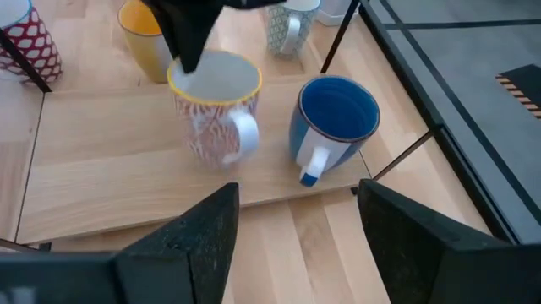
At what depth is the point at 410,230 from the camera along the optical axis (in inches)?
2.80

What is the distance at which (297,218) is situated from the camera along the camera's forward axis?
1.197 feet

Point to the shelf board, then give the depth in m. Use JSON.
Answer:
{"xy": [128, 170], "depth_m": 0.314}

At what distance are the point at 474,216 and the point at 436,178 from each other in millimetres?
73

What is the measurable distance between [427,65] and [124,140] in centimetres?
257.5

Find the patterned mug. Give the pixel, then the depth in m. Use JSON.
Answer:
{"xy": [215, 105], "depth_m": 0.219}

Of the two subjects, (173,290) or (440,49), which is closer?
(173,290)

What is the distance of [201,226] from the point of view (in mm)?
70

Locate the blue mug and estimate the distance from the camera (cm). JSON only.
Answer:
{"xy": [331, 119], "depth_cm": 33.1}

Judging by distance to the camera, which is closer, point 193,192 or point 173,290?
point 173,290

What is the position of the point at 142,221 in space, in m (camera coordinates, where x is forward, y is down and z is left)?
(0.286, 0.075, 0.135)

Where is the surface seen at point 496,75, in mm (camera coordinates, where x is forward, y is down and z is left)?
(2347, -648, -1951)

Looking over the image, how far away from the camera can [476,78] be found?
2282mm

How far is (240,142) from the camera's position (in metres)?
0.23

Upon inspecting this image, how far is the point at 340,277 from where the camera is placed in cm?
33.2

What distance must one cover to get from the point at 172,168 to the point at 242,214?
105 mm

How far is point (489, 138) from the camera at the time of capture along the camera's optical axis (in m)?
1.87

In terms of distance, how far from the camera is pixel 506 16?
3.02 metres

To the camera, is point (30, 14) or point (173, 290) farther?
point (30, 14)

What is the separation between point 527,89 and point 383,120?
266.9cm
